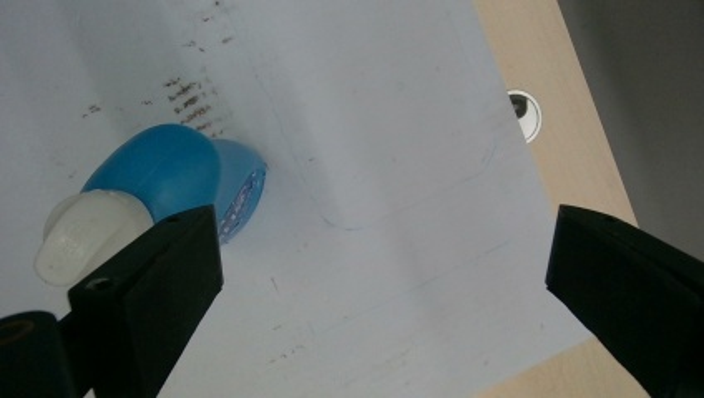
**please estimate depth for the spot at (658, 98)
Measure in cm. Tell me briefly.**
Relative to the camera, the spot at (658, 98) sits at a depth of 35.7 cm.

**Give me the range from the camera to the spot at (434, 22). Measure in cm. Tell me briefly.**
From the viewpoint of this photo, the spot at (434, 22) is 32.4 cm away.

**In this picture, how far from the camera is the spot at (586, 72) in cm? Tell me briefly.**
The spot at (586, 72) appears at a camera distance of 36.0 cm.

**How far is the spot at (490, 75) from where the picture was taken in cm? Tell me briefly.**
The spot at (490, 75) is at a depth of 33.1 cm.

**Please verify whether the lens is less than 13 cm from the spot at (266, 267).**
No.

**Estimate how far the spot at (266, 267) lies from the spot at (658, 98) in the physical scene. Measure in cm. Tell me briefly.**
The spot at (658, 98) and the spot at (266, 267) sit about 41.6 cm from each other.

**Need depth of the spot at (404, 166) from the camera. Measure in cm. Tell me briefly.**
From the lens, the spot at (404, 166) is about 33.0 cm away.

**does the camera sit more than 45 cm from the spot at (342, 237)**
No.

